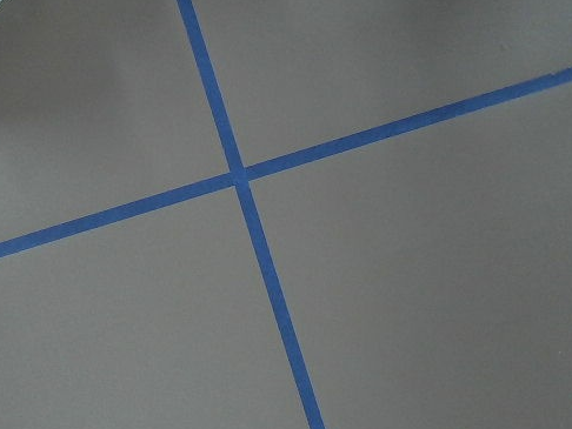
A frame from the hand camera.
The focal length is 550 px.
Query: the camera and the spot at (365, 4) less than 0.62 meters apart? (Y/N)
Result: Y
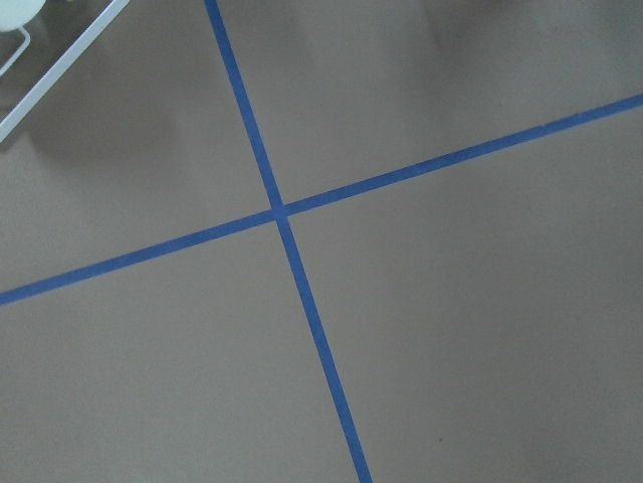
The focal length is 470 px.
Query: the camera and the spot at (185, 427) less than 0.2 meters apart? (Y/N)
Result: N
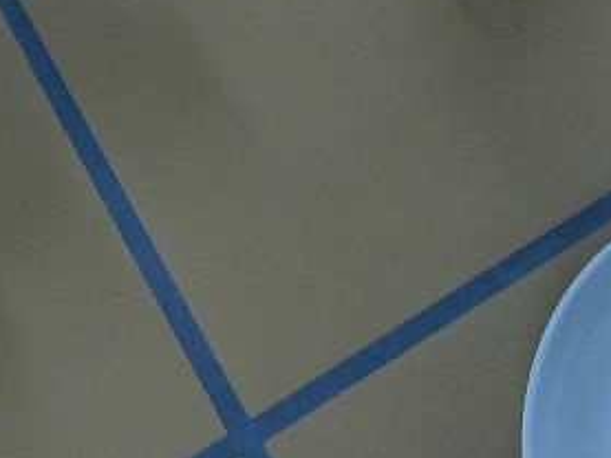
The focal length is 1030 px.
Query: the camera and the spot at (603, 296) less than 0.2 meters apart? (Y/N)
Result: N
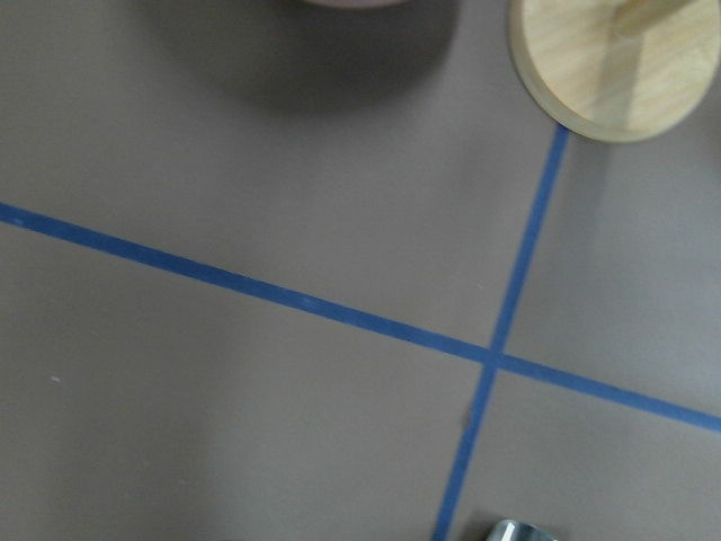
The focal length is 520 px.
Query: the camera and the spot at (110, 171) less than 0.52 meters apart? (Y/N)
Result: Y
